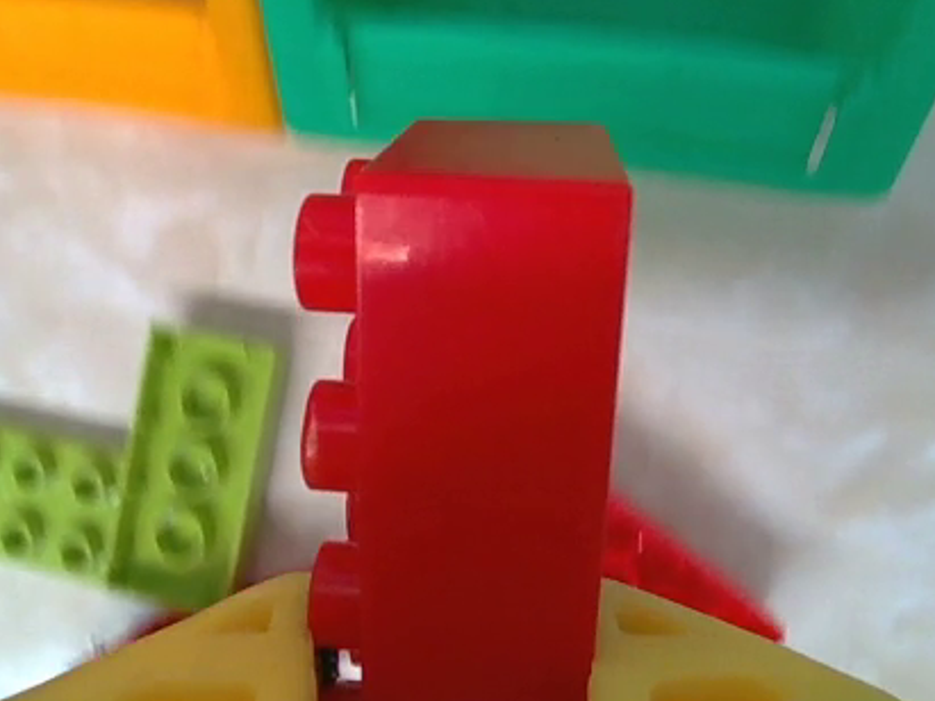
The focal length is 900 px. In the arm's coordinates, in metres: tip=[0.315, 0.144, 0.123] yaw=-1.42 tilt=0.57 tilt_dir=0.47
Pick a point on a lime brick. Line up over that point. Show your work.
Lime brick: at (28, 497)
Spot straight below the gripper: (452, 627)
Error right in the picture ≈ -0.124 m
Error up in the picture ≈ -0.004 m
Picture right, in the arm's axes = (cos(yaw), sin(yaw)) = (cos(-1.42), sin(-1.42)) = (0.150, -0.989)
Picture up, in the arm's axes = (-sin(yaw), cos(yaw)) = (0.989, 0.150)
Move = error right · picture right + error up · picture up = -0.124 · (0.150, -0.989) + (-0.004) · (0.989, 0.150) = (-0.023, 0.122) m
New position = tip + move = (0.315, 0.144) + (-0.023, 0.122) = (0.292, 0.266) m
Length of the move = √((-0.023)² + 0.122²) = 0.124 m
Lined up already (within 0.02 m)? 0.124 ≥ 0.02, so no
